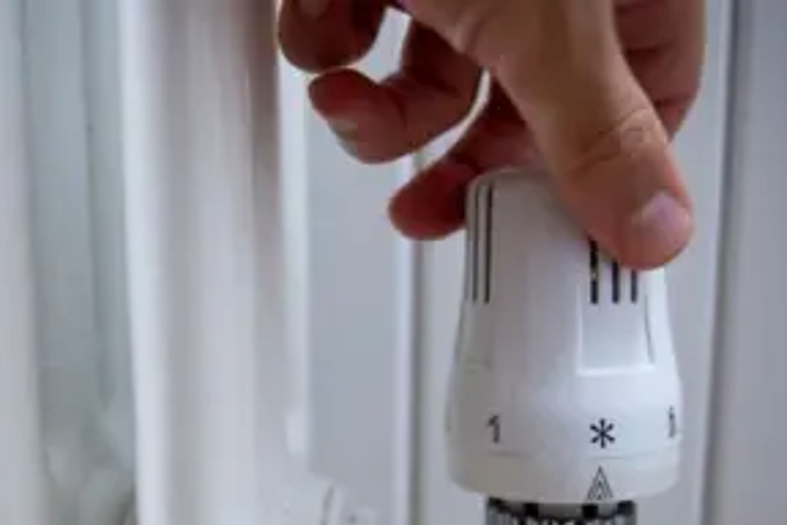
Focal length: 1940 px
Operator: Is the breadth of the temperature dial smaller than 30 mm? Write 1 for yes and 0 for no.
Robot: 0
Operator: Compute the depth of the temperature dial in camera coordinates. Answer in a sentence.
Robot: I'd say 399 mm.
Operator: Along its longest axis, how long is the temperature dial? Tell me briefly.
Robot: Roughly 71 mm.
